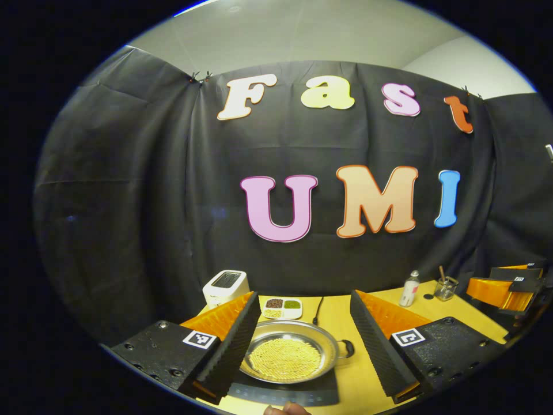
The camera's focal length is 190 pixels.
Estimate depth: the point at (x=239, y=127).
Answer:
The distance between the lens and the point at (x=239, y=127) is 719 mm.
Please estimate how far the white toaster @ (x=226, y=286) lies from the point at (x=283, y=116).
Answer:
Taking depth into account, the white toaster @ (x=226, y=286) and the point at (x=283, y=116) are 776 mm apart.
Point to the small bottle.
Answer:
(x=410, y=287)
